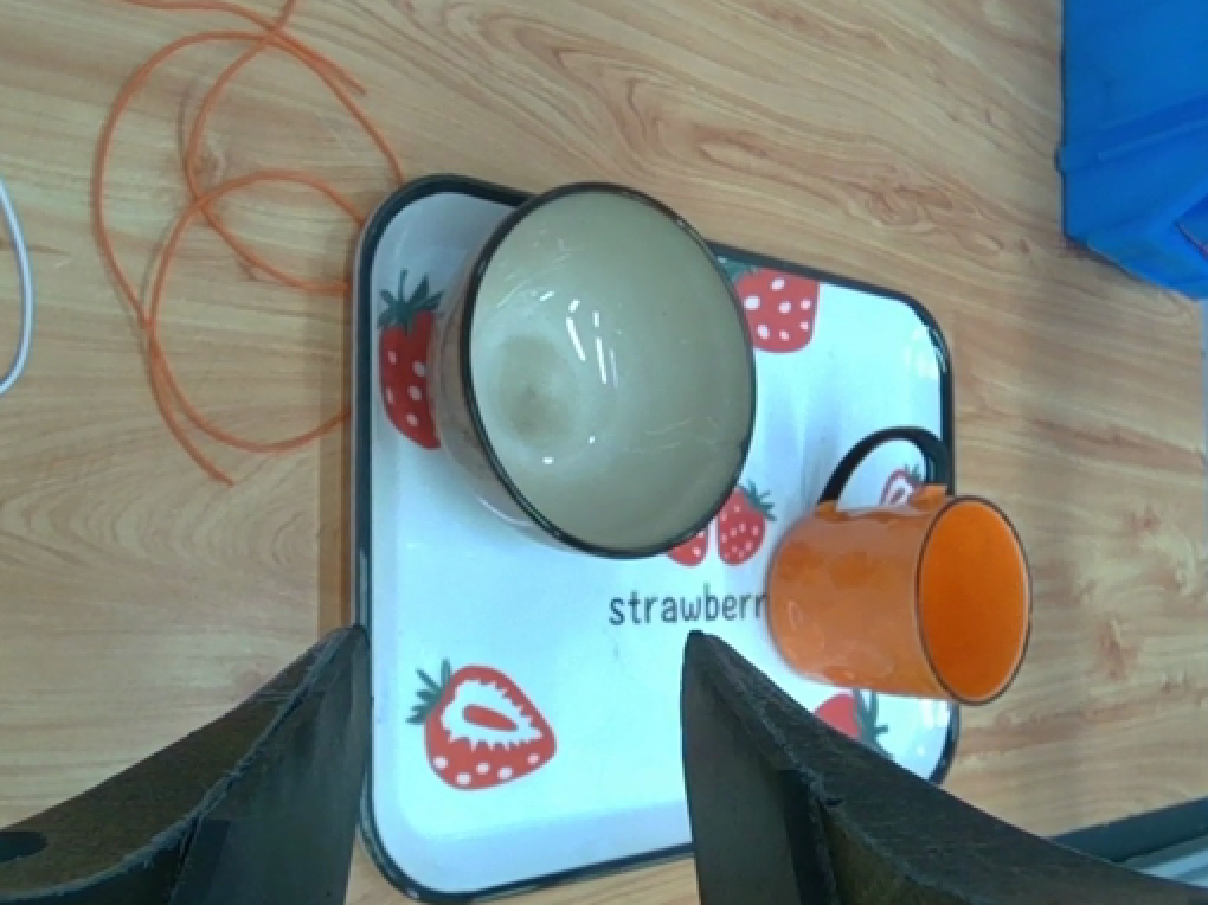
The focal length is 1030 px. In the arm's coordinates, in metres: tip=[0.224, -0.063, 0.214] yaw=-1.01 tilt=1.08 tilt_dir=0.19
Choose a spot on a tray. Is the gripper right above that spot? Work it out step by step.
Tray: at (527, 636)
Spot straight below the gripper: (144, 629)
Error right in the picture ~ 0.146 m
Error up in the picture ~ -0.001 m
Picture right, in the arm's axes = (cos(yaw), sin(yaw)) = (cos(-1.01), sin(-1.01)) = (0.532, -0.847)
Picture up, in the arm's axes = (-sin(yaw), cos(yaw)) = (0.847, 0.532)
Move = error right * picture right + error up * picture up = 0.146 * (0.532, -0.847) + (-0.001) * (0.847, 0.532) = (0.077, -0.124) m
New position = tip + move = (0.224, -0.063) + (0.077, -0.124) = (0.301, -0.187) m
Distance to move = sqrt(0.077**2 + (-0.124)**2) = 0.146 m
Lined up (within 0.02 m)? 0.146 >= 0.02, so no
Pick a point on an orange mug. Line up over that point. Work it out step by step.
Orange mug: at (898, 576)
Spot straight below the gripper: (144, 629)
Error right in the picture ~ 0.279 m
Error up in the picture ~ 0.025 m
Picture right, in the arm's axes = (cos(yaw), sin(yaw)) = (cos(-1.01), sin(-1.01)) = (0.532, -0.847)
Picture up, in the arm's axes = (-sin(yaw), cos(yaw)) = (0.847, 0.532)
Move = error right * picture right + error up * picture up = 0.279 * (0.532, -0.847) + 0.025 * (0.847, 0.532) = (0.170, -0.223) m
New position = tip + move = (0.224, -0.063) + (0.170, -0.223) = (0.394, -0.286) m
Distance to move = sqrt(0.170**2 + (-0.223)**2) = 0.280 m
Lined up before the move (within 0.02 m)? 0.280 >= 0.02, so no
